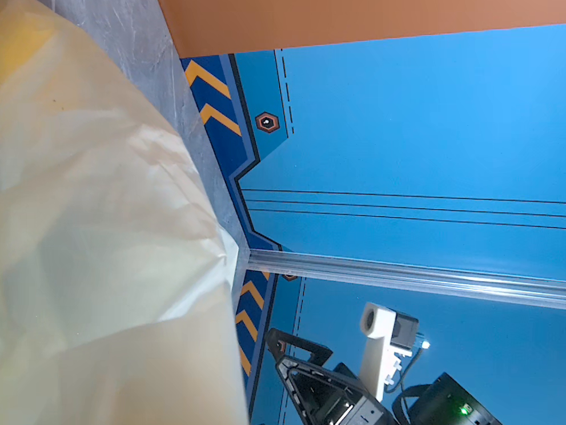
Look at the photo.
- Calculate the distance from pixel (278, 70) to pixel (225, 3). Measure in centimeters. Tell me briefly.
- Roughly 12.3 cm in a straight line.
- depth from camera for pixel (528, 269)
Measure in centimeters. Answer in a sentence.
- The camera is 92.8 cm from pixel (528, 269).
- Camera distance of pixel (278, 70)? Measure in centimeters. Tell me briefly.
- 62.8 cm or so.
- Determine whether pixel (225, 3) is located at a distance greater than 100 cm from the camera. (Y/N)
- N
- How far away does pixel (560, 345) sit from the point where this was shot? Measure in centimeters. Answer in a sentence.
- It's about 90.2 cm away.
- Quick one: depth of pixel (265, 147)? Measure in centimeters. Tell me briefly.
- About 76.5 cm from the camera.
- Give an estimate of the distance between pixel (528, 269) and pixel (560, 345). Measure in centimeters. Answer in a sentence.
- My estimate is 15.9 cm.
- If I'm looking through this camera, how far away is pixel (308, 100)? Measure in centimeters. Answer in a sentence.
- The camera is 66.6 cm from pixel (308, 100).
